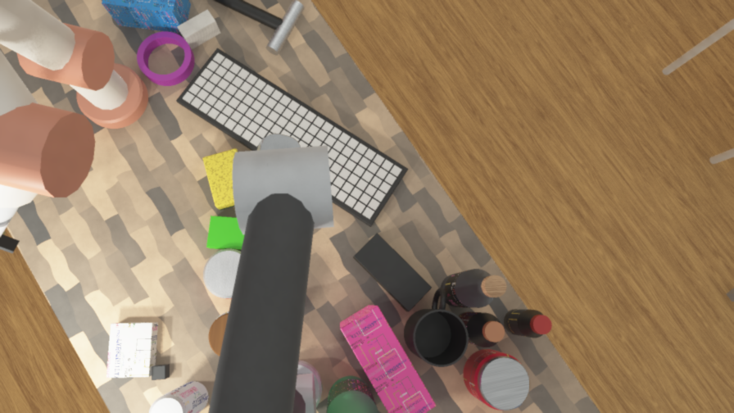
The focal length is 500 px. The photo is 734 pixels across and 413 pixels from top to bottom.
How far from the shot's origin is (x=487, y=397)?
2.562 feet

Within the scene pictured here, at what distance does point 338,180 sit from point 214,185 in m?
0.222

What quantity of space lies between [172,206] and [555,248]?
134.5 cm

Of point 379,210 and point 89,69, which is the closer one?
point 89,69

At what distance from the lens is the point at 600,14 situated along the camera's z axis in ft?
6.436

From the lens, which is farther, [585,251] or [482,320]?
[585,251]

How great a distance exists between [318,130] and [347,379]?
446 millimetres

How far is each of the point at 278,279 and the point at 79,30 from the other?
2.026 feet

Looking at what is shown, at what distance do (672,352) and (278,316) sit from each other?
6.010 ft

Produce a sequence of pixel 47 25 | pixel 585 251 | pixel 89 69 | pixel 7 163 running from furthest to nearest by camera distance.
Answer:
pixel 585 251, pixel 89 69, pixel 47 25, pixel 7 163

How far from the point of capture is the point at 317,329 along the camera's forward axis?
0.882 metres

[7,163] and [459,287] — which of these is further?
[459,287]

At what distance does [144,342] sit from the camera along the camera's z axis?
0.834 m

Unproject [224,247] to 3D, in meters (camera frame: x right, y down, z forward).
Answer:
(-0.249, 0.072, 0.876)

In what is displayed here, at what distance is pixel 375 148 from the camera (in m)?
0.937

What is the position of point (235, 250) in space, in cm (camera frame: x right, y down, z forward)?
(-22.8, 7.6, 86.8)

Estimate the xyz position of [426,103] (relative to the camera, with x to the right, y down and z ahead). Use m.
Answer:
(0.220, -0.380, 1.849)

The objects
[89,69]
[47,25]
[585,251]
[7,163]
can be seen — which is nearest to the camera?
[7,163]

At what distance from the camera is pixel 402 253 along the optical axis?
36.06 inches

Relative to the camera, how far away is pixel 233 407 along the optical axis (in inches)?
11.89

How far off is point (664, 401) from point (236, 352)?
1.841 metres

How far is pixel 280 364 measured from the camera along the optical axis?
1.062 ft

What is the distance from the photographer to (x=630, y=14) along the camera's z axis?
6.461ft
